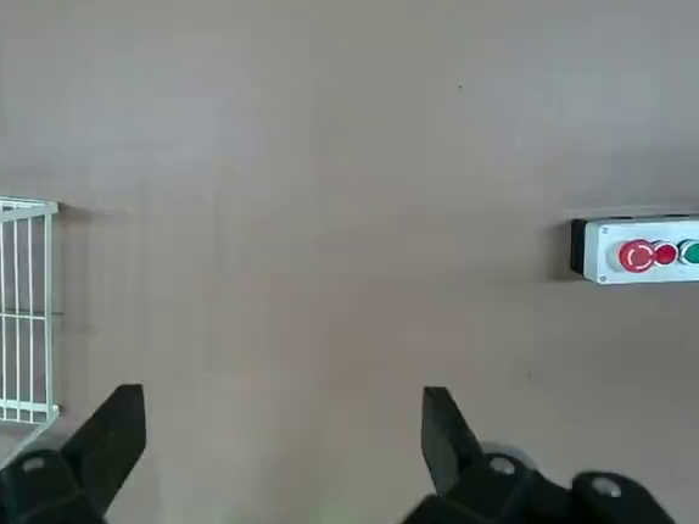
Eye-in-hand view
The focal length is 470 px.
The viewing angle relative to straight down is 12°.
